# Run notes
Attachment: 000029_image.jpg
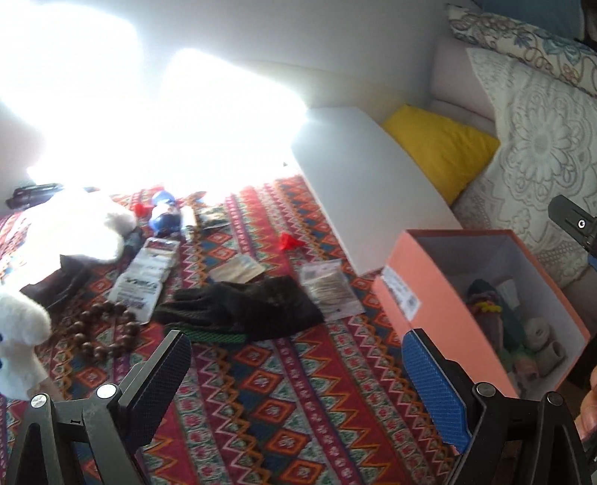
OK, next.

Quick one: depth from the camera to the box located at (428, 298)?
32.8 cm
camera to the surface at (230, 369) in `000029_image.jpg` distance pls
30.0 cm
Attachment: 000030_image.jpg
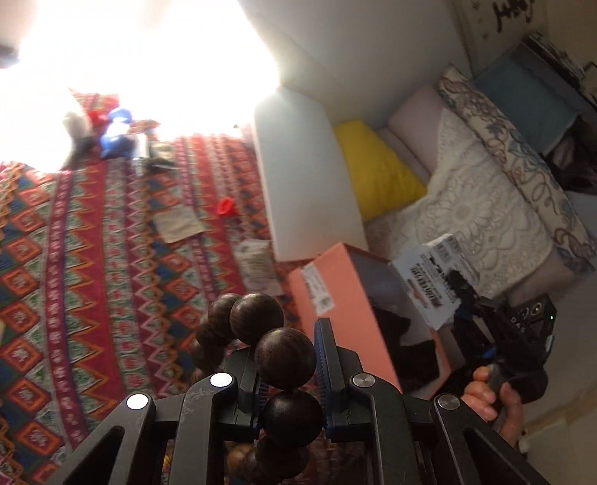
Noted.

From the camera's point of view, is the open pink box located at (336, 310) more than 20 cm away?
Yes
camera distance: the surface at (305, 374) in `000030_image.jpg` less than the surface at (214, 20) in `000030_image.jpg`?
Yes
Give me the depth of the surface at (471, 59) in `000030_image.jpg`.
78.7 cm
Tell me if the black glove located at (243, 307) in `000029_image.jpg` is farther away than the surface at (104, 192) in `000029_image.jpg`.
No
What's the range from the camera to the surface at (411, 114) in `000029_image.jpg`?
70.1 cm
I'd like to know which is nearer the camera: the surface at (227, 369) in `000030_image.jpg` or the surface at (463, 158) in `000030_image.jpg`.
The surface at (227, 369) in `000030_image.jpg`
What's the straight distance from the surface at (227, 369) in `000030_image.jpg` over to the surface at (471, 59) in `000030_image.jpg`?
132.7 cm
